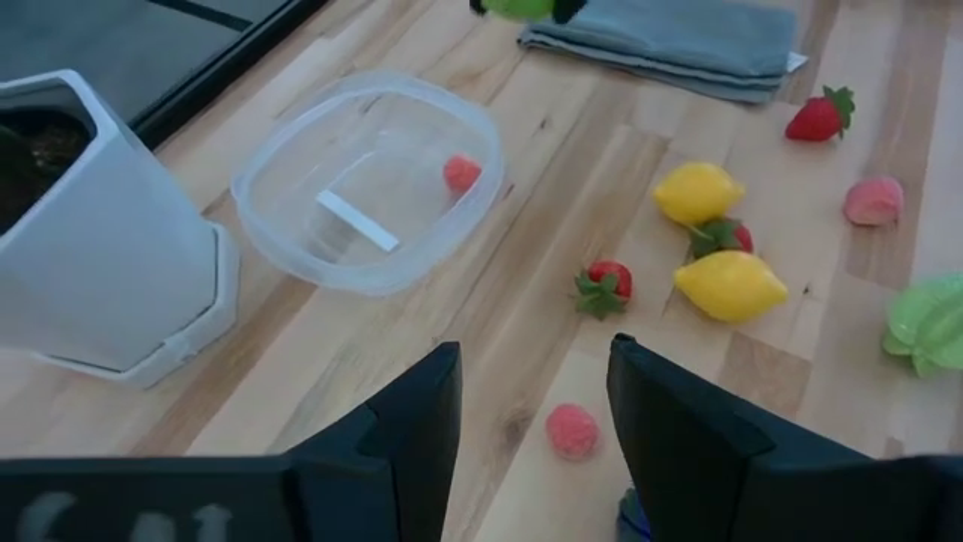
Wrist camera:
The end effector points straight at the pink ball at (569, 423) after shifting 3.5 cm right and 11.1 cm down.
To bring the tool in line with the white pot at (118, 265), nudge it left.
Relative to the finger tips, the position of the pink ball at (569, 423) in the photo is lower.
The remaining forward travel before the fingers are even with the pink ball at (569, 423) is 12.6 cm.
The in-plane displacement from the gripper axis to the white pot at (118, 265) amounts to 20.1 cm left and 2.5 cm down.
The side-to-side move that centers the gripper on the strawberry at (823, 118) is 24.3 cm right.
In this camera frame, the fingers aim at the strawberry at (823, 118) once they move up.
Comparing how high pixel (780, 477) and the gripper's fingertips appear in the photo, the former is lower.
